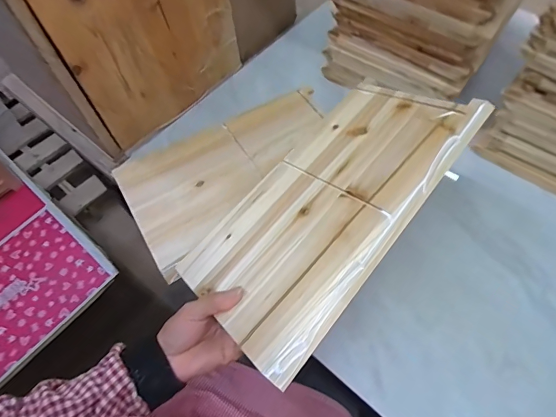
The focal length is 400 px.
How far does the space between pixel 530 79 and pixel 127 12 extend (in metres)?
0.535

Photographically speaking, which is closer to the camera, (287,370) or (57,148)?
(287,370)

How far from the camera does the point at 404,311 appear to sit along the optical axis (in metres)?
0.533

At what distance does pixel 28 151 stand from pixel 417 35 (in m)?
1.556

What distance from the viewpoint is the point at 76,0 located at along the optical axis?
49.1 centimetres

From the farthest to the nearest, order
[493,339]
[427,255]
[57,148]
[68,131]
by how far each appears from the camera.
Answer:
[57,148] > [68,131] > [427,255] > [493,339]

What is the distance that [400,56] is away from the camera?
61.8 centimetres

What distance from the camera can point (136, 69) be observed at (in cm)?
61.0

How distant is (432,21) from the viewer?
52.6 centimetres

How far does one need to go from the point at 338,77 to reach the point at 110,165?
434mm

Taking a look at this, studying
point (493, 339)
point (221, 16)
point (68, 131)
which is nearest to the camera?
point (493, 339)

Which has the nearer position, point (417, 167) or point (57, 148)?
point (417, 167)

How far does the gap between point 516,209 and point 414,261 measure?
0.178 m

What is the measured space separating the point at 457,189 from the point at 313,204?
0.904 ft

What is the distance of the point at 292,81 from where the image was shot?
0.793 meters

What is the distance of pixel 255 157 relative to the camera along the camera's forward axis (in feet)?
2.119

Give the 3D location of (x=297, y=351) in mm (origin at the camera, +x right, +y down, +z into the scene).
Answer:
(18, 137, 381)

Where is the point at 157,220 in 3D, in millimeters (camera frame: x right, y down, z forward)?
(-182, 19, 604)

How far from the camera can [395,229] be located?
411mm

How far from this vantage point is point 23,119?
1576 mm

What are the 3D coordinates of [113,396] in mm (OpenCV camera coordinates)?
(-164, 188, 397)

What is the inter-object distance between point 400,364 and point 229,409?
260mm

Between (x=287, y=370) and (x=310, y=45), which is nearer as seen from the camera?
(x=287, y=370)
